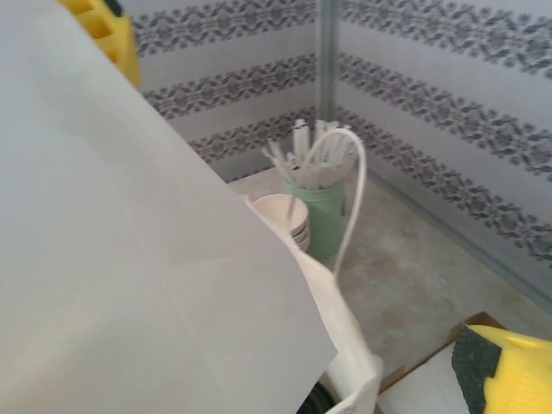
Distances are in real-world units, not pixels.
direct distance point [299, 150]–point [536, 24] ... 368 millimetres.
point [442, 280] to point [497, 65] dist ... 346 millimetres.
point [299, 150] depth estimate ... 616 millimetres.
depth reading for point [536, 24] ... 462 millimetres.
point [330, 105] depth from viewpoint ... 926 millimetres.
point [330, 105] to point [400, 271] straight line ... 491 millimetres.
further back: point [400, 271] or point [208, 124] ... Point [208, 124].
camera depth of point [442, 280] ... 594 millimetres.
